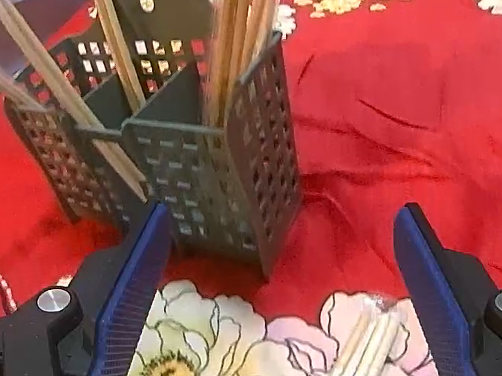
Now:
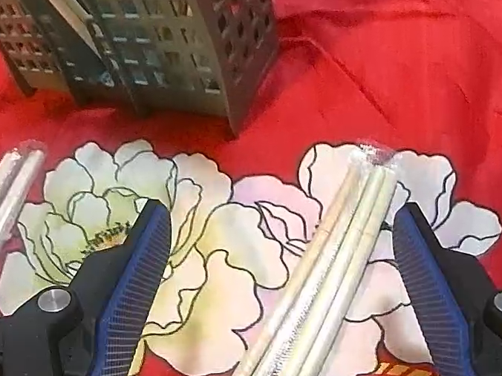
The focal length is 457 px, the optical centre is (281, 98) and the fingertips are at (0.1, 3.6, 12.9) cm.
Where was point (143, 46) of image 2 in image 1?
[192, 207]
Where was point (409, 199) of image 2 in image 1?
[408, 339]
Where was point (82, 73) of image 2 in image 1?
[130, 214]
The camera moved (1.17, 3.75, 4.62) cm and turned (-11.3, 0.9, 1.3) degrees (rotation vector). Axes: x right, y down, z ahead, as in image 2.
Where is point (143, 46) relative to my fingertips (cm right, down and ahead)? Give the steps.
Same point in image 1: (192, 207)
Lens distortion: too large to triangulate
Estimated depth ≈ 20.6 cm
Right of the camera ≈ -6.5 cm
Down from the camera ≈ -2.5 cm
From the fingertips = (right, down, depth) − fingertips = (-6.5, -2.5, 20.6) − (0.1, 3.6, 12.9) = (-6.6, -6.1, 7.7) cm
Would closing now pinch that exact spot? no
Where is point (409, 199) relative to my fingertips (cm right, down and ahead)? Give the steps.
Same point in image 1: (408, 339)
Lens distortion: too large to triangulate
Estimated depth ≈ 17.0 cm
Right of the camera ≈ 5.0 cm
Down from the camera ≈ 3.9 cm
From the fingertips = (right, down, depth) − fingertips = (5.0, 3.9, 17.0) − (0.1, 3.6, 12.9) = (4.9, 0.3, 4.1) cm
Would closing now pinch that exact spot? no
